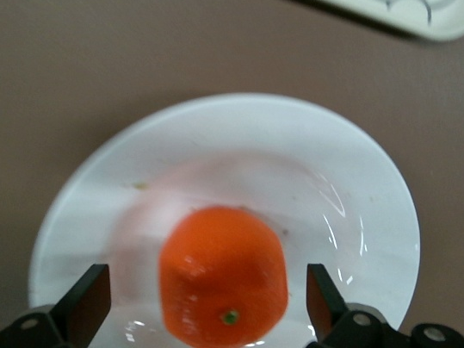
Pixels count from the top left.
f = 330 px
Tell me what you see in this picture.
I see a round orange fruit with a green stem spot on a white plate, my two dark gripper fingers on either side, a brownish surface underneath, and the corner of another white item with dark lines at the top right.
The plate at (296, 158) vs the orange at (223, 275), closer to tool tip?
orange
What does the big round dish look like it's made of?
It looks like glazed ceramic, going by its smooth, glossy surface, though it could be another shiny material.
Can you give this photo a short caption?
An orange fruit sits on a shiny white plate between two dark gripper fingers.
